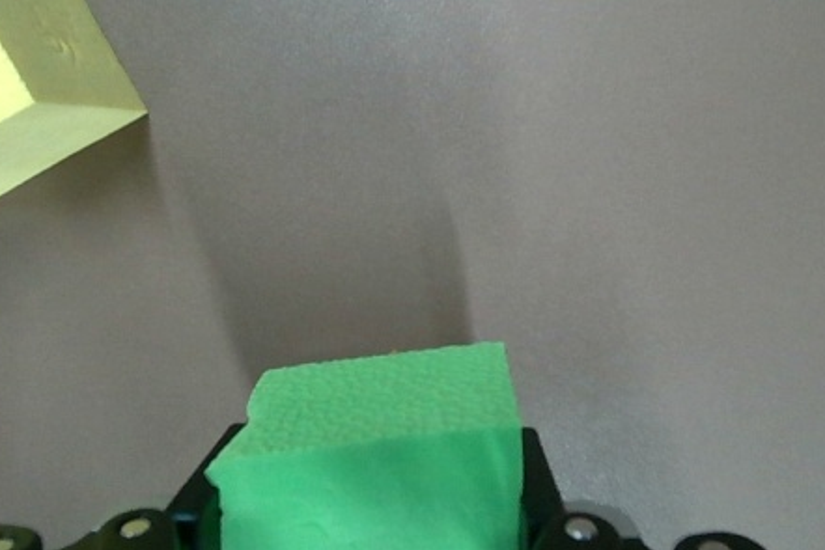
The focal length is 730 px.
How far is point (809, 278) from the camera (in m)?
0.22
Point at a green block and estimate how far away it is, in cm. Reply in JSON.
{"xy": [368, 481], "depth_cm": 12.6}
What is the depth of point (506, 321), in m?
0.22
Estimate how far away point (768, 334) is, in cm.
21.9
